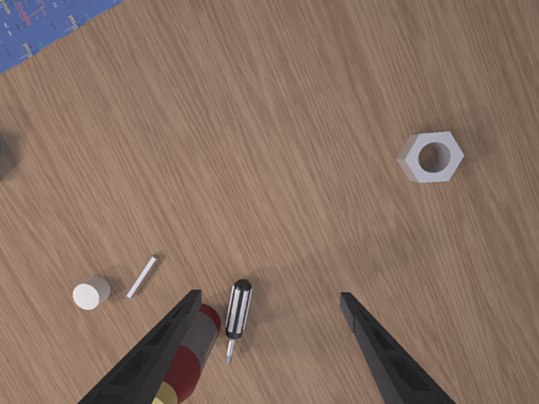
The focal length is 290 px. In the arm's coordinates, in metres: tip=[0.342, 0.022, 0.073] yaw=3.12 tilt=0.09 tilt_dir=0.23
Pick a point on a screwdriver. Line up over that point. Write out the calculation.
Screwdriver: at (237, 314)
Going straight down, the gripper lands at: (283, 228)
Gap right in the picture: about -0.040 m
Gap up in the picture: about -0.080 m
Picture right, in the arm's axes = (cos(yaw), sin(yaw)) = (cos(3.12), sin(3.12)) = (-1.000, 0.022)
Picture up, in the arm's axes = (-sin(yaw), cos(yaw)) = (-0.022, -1.000)
Move = gap right * picture right + gap up * picture up = -0.040 * (-1.000, 0.022) + (-0.080) * (-0.022, -1.000) = (0.042, 0.079) m
New position = tip + move = (0.342, 0.022) + (0.042, 0.079) = (0.384, 0.101) m
Length of the move = sqrt(0.042^2 + 0.079^2) = 0.089 m
Lined up before moving (within 0.02 m)? 0.089 >= 0.02, so no
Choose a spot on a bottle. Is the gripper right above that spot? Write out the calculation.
Bottle: at (190, 358)
Going straight down, the gripper lands at: (283, 228)
Gap right in the picture: about -0.066 m
Gap up in the picture: about -0.088 m
Picture right, in the arm's axes = (cos(yaw), sin(yaw)) = (cos(3.12), sin(3.12)) = (-1.000, 0.022)
Picture up, in the arm's axes = (-sin(yaw), cos(yaw)) = (-0.022, -1.000)
Move = gap right * picture right + gap up * picture up = -0.066 * (-1.000, 0.022) + (-0.088) * (-0.022, -1.000) = (0.068, 0.087) m
New position = tip + move = (0.342, 0.022) + (0.068, 0.087) = (0.410, 0.109) m
Length of the move = sqrt(0.068^2 + 0.087^2) = 0.110 m
Lined up (within 0.02 m)? 0.110 >= 0.02, so no
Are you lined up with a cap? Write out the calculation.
Cap: at (91, 293)
Going straight down, the gripper lands at: (283, 228)
Gap right in the picture: about -0.185 m
Gap up in the picture: about -0.068 m
Picture right, in the arm's axes = (cos(yaw), sin(yaw)) = (cos(3.12), sin(3.12)) = (-1.000, 0.022)
Picture up, in the arm's axes = (-sin(yaw), cos(yaw)) = (-0.022, -1.000)
Move = gap right * picture right + gap up * picture up = -0.185 * (-1.000, 0.022) + (-0.068) * (-0.022, -1.000) = (0.186, 0.064) m
New position = tip + move = (0.342, 0.022) + (0.186, 0.064) = (0.528, 0.086) m
Length of the move = sqrt(0.186^2 + 0.064^2) = 0.197 m
Lined up (within 0.02 m)? 0.197 >= 0.02, so no
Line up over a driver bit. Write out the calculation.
Driver bit: at (142, 275)
Going straight down, the gripper lands at: (283, 228)
Gap right in the picture: about -0.137 m
Gap up in the picture: about -0.052 m
Picture right, in the arm's axes = (cos(yaw), sin(yaw)) = (cos(3.12), sin(3.12)) = (-1.000, 0.022)
Picture up, in the arm's axes = (-sin(yaw), cos(yaw)) = (-0.022, -1.000)
Move = gap right * picture right + gap up * picture up = -0.137 * (-1.000, 0.022) + (-0.052) * (-0.022, -1.000) = (0.138, 0.049) m
New position = tip + move = (0.342, 0.022) + (0.138, 0.049) = (0.480, 0.071) m
Length of the move = sqrt(0.138^2 + 0.049^2) = 0.146 m
Lined up before moving (within 0.02 m)? 0.146 >= 0.02, so no
